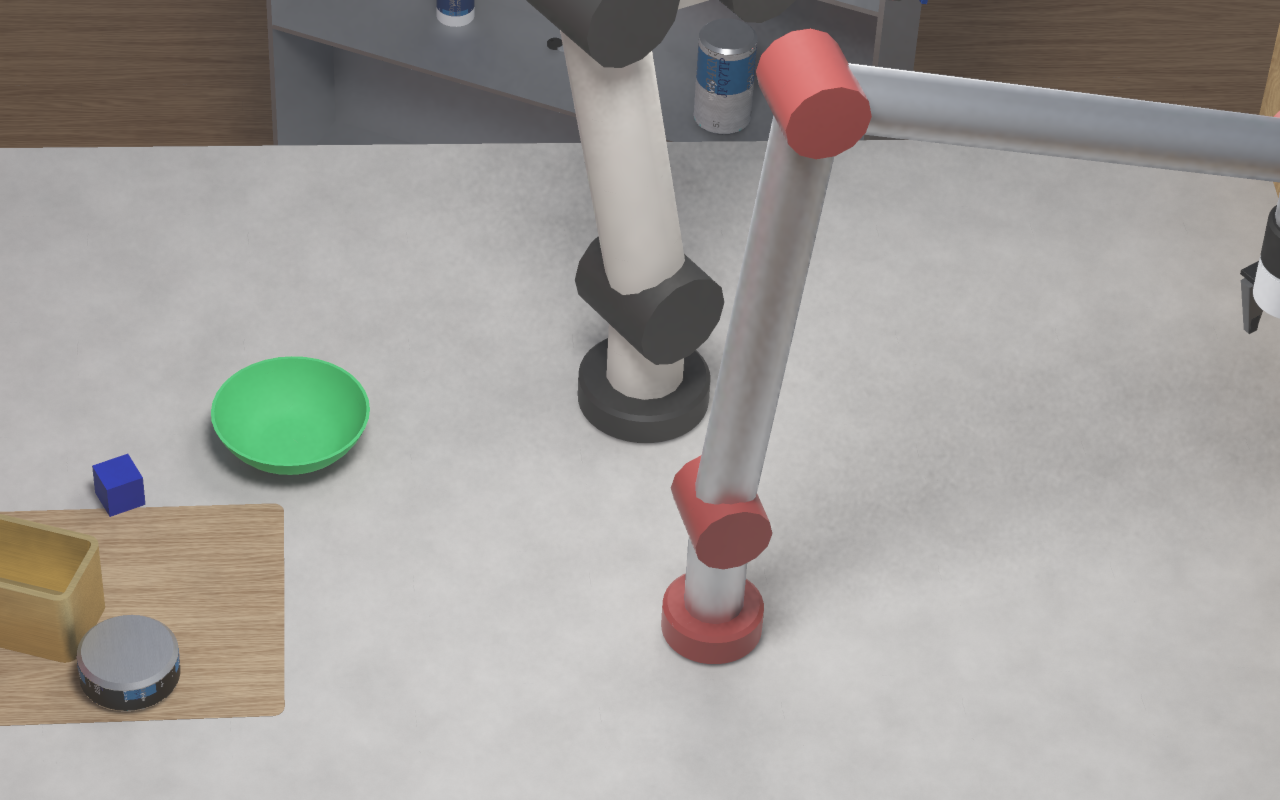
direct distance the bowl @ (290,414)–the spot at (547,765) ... 0.47 metres
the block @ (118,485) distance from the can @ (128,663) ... 0.21 metres
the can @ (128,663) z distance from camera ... 2.66 metres
